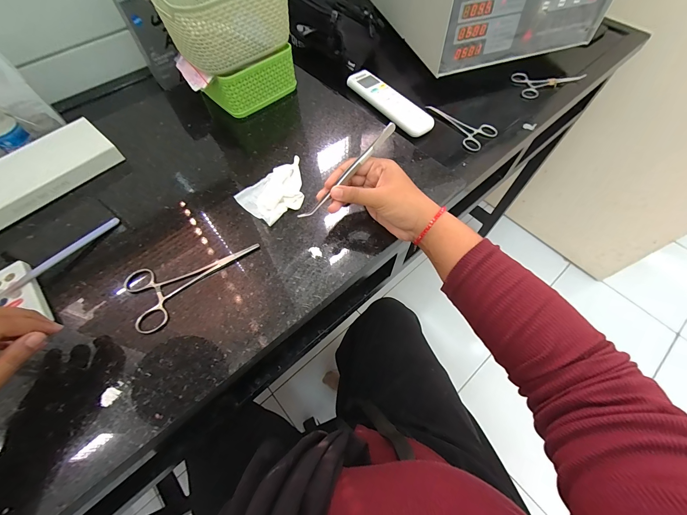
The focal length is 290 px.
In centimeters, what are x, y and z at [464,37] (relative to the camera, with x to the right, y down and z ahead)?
(19.1, -34.9, 46.3)

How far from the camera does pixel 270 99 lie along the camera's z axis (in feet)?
1.54

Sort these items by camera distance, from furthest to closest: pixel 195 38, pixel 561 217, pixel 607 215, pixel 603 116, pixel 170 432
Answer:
pixel 561 217, pixel 607 215, pixel 603 116, pixel 195 38, pixel 170 432

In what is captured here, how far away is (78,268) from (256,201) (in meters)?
0.23

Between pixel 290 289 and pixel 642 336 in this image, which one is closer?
pixel 290 289

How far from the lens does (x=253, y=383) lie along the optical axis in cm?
39.6

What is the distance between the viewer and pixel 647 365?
1.01 m

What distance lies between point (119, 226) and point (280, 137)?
0.25 metres

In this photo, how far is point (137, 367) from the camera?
284mm

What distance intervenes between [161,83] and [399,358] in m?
0.64

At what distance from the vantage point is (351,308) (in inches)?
17.79

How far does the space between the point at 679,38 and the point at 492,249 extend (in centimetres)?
80.0

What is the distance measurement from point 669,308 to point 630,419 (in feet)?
4.62

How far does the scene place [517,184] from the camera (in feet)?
2.90

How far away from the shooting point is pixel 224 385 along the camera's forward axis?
0.29m

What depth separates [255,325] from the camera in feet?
1.01

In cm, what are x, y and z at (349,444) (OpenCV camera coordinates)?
(0.5, 18.1, 28.1)

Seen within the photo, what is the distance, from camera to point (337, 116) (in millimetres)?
459

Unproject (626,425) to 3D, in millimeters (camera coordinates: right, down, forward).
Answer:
(185, 110, 192)

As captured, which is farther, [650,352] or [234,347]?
[650,352]

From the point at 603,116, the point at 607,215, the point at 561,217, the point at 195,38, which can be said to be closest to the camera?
the point at 195,38

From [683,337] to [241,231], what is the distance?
1.54 metres

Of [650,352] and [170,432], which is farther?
[650,352]
